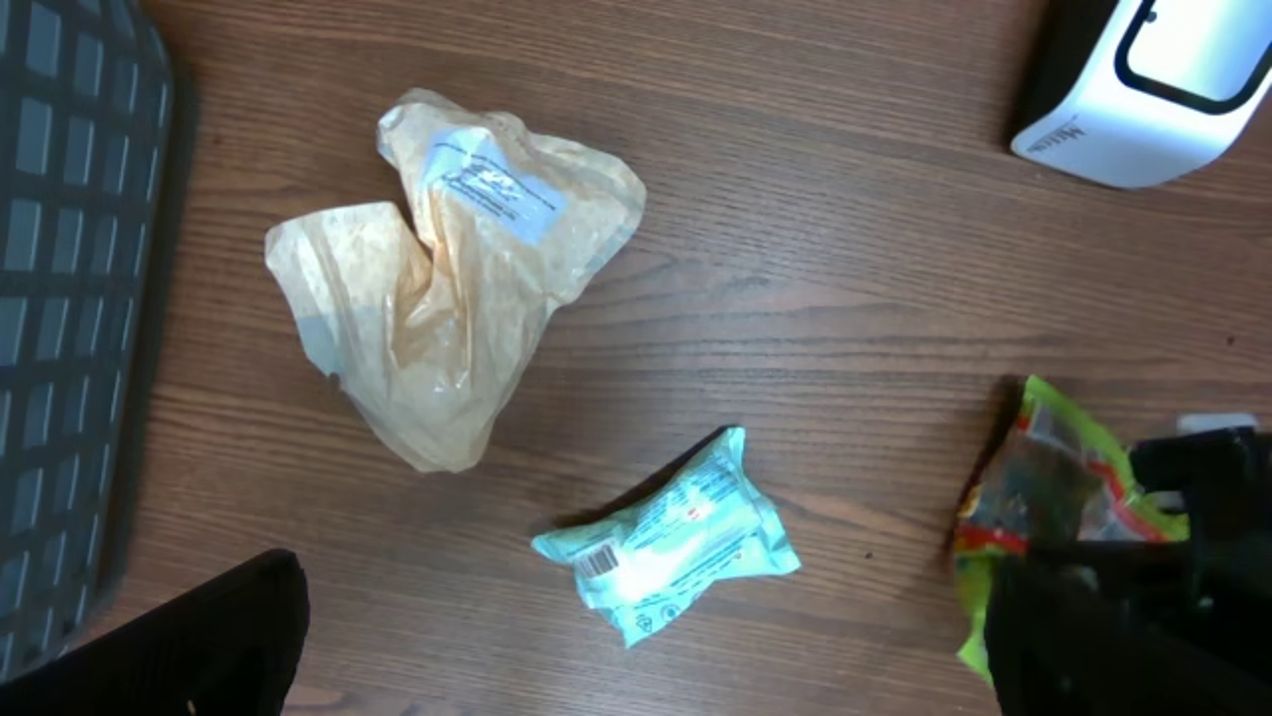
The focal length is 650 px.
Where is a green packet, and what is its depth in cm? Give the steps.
Position in the image: (700, 536)
Endpoints: (583, 600), (765, 497)
Size in the image = √((765 - 583)² + (600 - 497)²) = 209 px
Real size ≈ 11.3 cm
Depth = focal length · real size / size in the image = 650 · 11.3 / 209 = 35.1 cm
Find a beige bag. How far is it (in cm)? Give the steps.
Position in the image: (422, 317)
Endpoints: (344, 389), (523, 126)
Size in the image = √((523 - 344)² + (389 - 126)²) = 318 px
Real size ≈ 15.9 cm
Depth = focal length · real size / size in the image = 650 · 15.9 / 318 = 32.5 cm
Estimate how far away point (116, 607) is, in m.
0.37
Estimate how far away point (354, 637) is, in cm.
37.5
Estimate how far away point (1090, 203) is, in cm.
38.4
